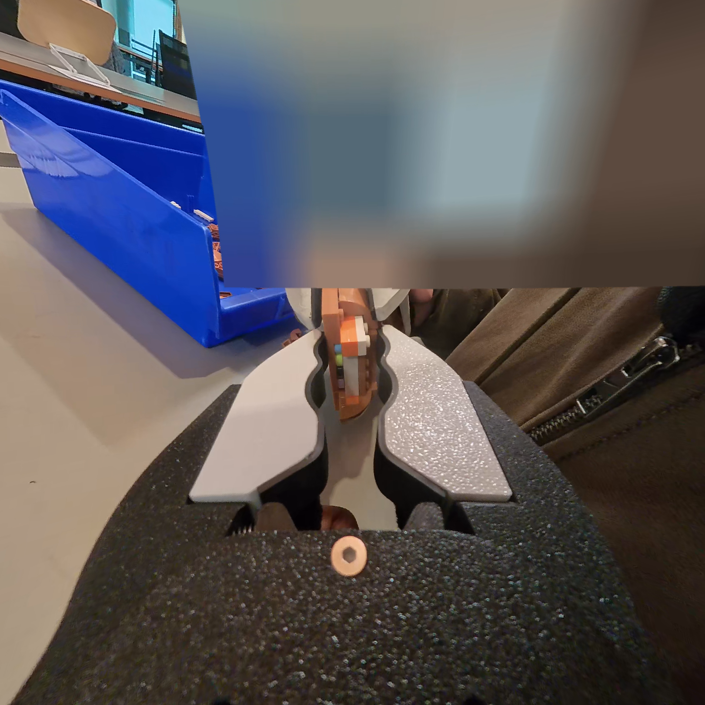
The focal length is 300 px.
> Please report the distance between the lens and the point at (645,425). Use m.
0.142 meters or so.
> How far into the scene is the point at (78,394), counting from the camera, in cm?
I'd estimate 17.8 centimeters.
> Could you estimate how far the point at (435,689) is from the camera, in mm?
37 millimeters from the camera.
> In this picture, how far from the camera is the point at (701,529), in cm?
That's 11.2 centimeters.
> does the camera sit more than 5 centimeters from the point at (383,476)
yep
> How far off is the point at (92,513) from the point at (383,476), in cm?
Around 15.0 centimeters, point to point.
